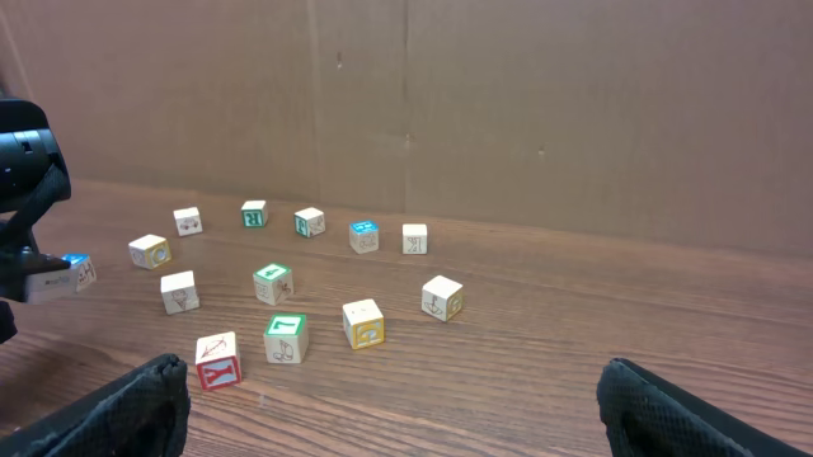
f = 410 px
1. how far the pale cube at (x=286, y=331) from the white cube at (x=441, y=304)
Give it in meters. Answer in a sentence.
The white cube at (x=441, y=304) lies at a distance from the pale cube at (x=286, y=331) of about 0.147 meters.
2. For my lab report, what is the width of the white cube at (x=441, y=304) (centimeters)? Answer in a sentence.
The estimated width of the white cube at (x=441, y=304) is 4.3 centimeters.
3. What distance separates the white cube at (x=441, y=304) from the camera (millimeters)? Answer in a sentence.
The distance from the camera to the white cube at (x=441, y=304) is 401 millimeters.
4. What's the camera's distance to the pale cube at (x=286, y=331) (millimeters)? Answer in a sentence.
The range from the camera to the pale cube at (x=286, y=331) is 344 millimeters.
